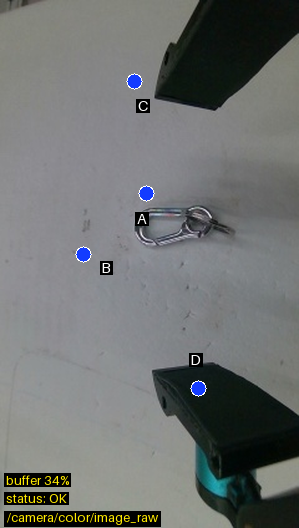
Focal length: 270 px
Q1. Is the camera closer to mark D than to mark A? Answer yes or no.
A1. yes

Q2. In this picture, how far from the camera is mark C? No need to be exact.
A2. Seen from the camera, mark C lies at a depth of 7 in.

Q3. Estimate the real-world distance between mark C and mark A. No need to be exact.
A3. The distance separating mark C and mark A is roughly 3 in.

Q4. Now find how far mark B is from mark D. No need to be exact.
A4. The segment joining mark D and mark B has a length of 5 in.

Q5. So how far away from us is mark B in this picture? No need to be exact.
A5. Mark B lies at roughly 8 in from the camera.

